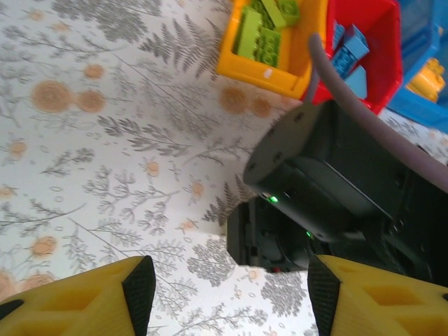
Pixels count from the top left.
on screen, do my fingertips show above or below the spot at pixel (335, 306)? In the picture, the fingertips are above the spot at pixel (335, 306).
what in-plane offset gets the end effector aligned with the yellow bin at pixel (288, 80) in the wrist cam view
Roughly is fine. Needs 8 cm right and 2 cm up to point at the yellow bin.
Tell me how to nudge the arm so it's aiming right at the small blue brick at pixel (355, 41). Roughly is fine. 19 cm right and 7 cm up, roughly.
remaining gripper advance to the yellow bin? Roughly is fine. The yellow bin is 30 cm ahead.
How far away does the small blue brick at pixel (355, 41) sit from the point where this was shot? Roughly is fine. Roughly 40 cm from the viewpoint.
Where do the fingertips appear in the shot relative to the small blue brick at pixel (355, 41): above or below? In the shot, the fingertips are below the small blue brick at pixel (355, 41).
